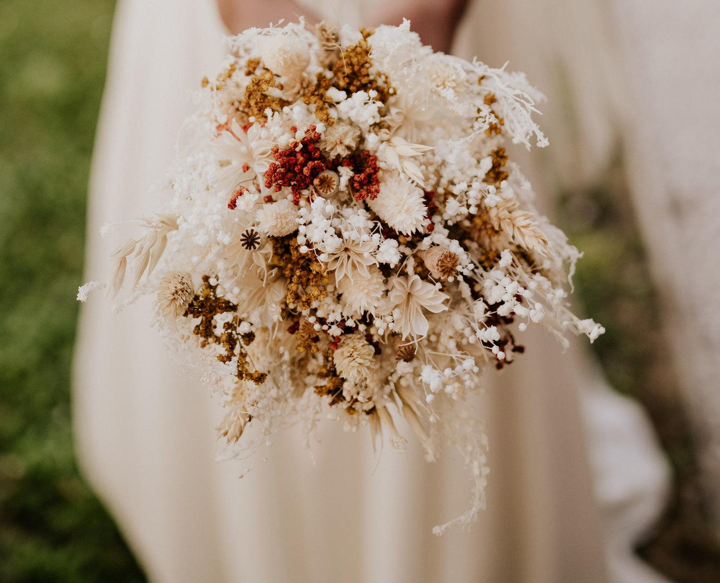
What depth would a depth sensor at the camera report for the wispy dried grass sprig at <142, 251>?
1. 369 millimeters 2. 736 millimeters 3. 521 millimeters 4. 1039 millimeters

1

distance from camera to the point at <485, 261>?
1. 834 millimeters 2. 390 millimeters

2

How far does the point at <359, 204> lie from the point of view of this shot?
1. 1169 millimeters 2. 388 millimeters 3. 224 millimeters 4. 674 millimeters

2

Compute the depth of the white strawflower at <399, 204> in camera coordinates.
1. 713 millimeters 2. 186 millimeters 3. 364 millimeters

3

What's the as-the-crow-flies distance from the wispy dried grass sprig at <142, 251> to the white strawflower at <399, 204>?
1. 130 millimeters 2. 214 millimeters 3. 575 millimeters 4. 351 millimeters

1

